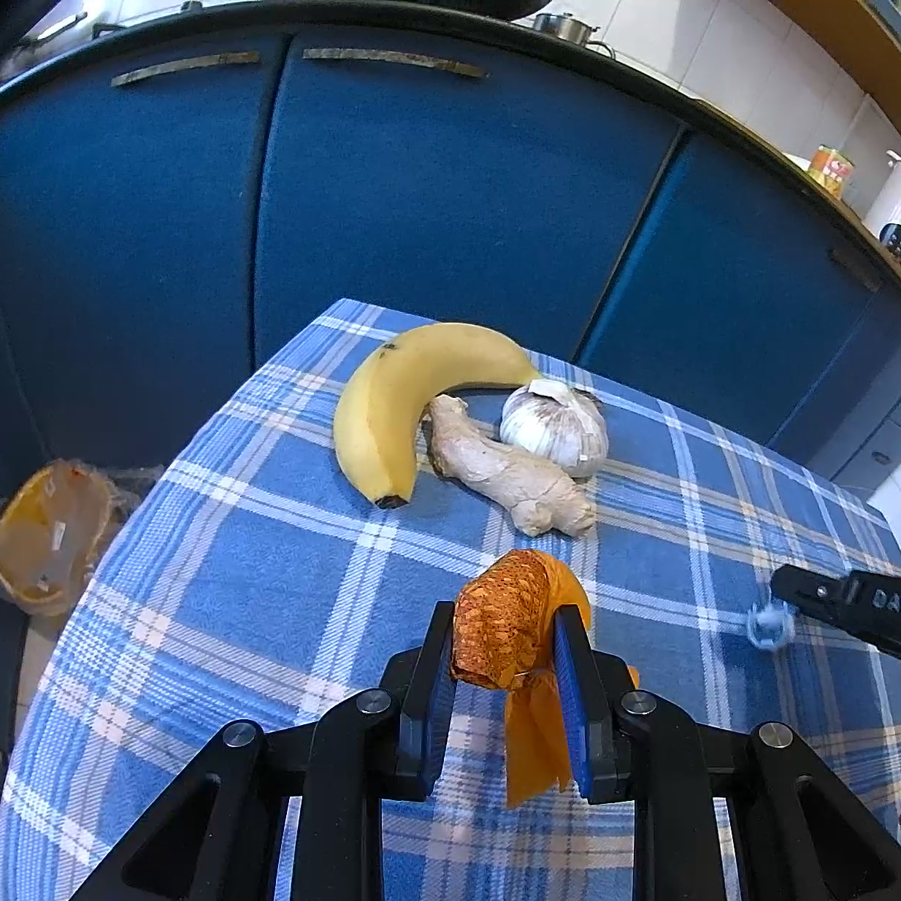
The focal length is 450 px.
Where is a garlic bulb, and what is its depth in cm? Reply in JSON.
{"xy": [551, 420], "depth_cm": 20.6}
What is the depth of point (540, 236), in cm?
39.8
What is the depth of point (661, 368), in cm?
57.0
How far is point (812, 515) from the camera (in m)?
0.292
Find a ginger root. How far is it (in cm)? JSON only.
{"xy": [539, 496], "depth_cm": 18.7}
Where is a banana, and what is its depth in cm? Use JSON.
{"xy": [385, 396], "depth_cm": 18.1}
